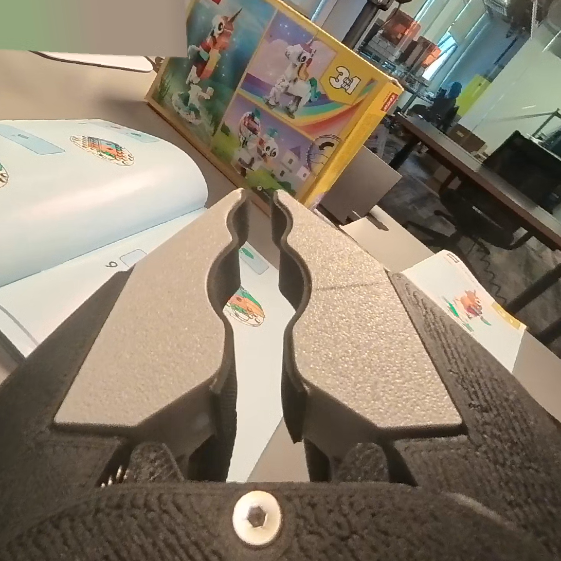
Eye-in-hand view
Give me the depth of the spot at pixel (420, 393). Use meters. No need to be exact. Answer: 0.07 metres
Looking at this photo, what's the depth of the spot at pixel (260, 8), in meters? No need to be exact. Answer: 0.30 metres
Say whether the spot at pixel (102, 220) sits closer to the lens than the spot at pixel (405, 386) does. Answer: No
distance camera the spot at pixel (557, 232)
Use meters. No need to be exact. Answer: 1.96 metres
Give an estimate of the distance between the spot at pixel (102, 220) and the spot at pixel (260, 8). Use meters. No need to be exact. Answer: 0.22 metres
